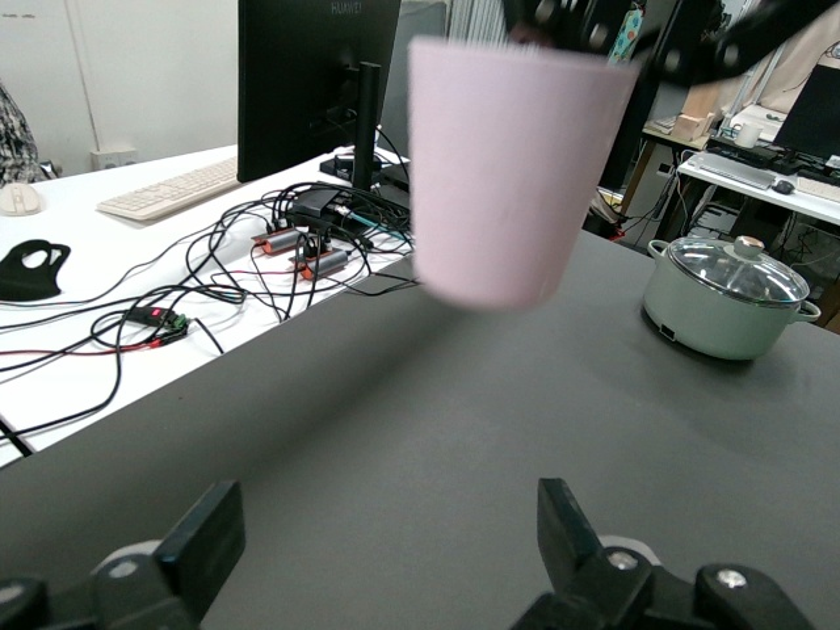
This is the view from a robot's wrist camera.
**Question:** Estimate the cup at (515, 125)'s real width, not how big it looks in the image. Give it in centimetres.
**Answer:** About 8.0 centimetres across.

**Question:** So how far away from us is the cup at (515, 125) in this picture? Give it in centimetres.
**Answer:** Roughly 19.8 centimetres.

